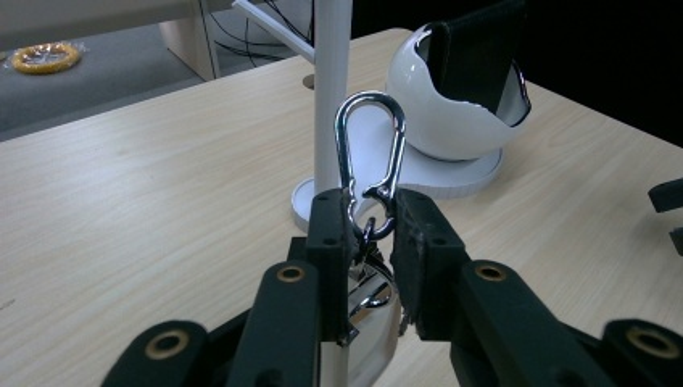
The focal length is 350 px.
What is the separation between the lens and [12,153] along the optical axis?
1.096 ft

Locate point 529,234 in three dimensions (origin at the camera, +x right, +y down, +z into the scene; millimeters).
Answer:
(162, 35, 300)

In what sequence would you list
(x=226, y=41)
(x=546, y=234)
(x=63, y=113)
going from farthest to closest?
(x=226, y=41) > (x=63, y=113) > (x=546, y=234)

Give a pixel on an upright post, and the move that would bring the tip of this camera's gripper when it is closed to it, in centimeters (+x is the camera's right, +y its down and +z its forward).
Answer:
(332,73), offset (-1.5, -8.0, 9.7)

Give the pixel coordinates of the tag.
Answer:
(371, 328)

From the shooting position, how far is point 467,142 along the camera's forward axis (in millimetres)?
294

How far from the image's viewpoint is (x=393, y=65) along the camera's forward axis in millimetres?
314

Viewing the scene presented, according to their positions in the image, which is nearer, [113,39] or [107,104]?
[107,104]

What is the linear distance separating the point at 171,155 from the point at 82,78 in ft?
6.280

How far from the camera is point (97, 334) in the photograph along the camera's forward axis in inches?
8.66

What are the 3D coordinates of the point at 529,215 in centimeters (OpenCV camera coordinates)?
(17.1, 1.9, 31.7)

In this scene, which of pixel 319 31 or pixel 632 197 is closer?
pixel 319 31

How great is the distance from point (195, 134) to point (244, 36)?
1887 mm

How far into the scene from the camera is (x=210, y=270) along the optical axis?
0.258 m

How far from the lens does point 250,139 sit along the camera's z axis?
372mm

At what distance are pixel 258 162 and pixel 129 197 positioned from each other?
0.116 meters

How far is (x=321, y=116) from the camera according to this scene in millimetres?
233

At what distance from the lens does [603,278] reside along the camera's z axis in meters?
0.273

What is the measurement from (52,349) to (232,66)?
1.956 meters
